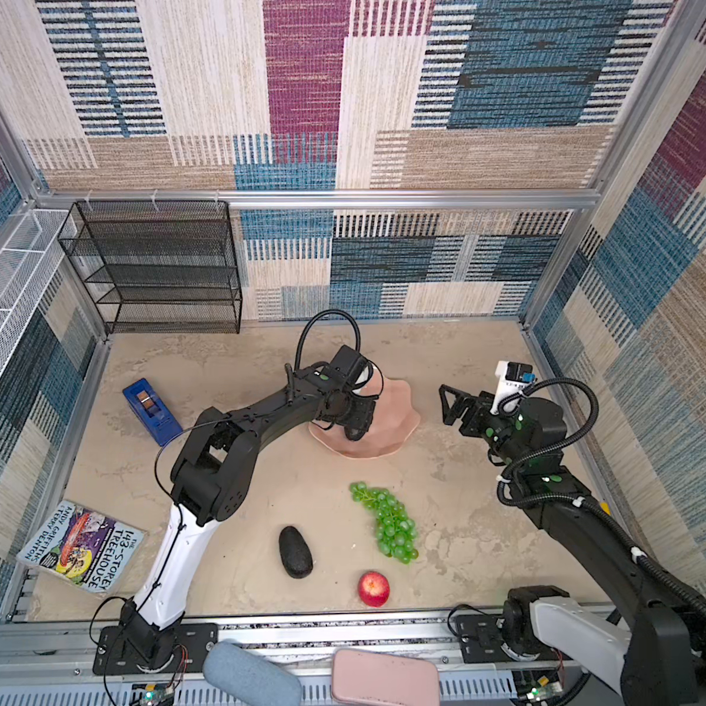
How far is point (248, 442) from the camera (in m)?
0.569
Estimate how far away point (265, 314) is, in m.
1.250
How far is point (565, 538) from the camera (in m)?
0.569
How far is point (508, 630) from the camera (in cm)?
70.3
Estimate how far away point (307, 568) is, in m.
0.793
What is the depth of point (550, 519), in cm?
58.8
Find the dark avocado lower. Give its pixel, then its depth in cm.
(296, 556), 79.7 cm
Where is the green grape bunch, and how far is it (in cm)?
(397, 534), 83.3 cm
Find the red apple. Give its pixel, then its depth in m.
(373, 587), 0.765 m
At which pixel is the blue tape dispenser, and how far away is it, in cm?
(141, 397), 99.3 cm
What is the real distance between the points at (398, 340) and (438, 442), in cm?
31.4
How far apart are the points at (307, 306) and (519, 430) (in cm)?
70.6
